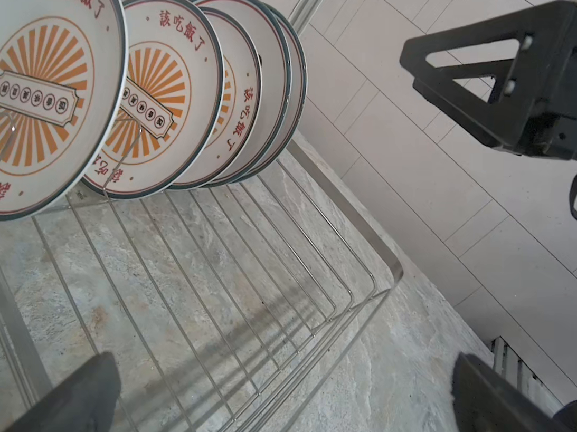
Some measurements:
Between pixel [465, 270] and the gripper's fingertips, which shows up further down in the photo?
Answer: The gripper's fingertips are further down in the photo.
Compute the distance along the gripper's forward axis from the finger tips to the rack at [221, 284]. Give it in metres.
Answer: Approx. 0.209 m.
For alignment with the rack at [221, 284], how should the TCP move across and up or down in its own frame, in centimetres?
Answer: Move the gripper 5.8 cm left and 16.7 cm down.
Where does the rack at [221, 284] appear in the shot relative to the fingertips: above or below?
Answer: The rack at [221, 284] appears above the fingertips in the shot.
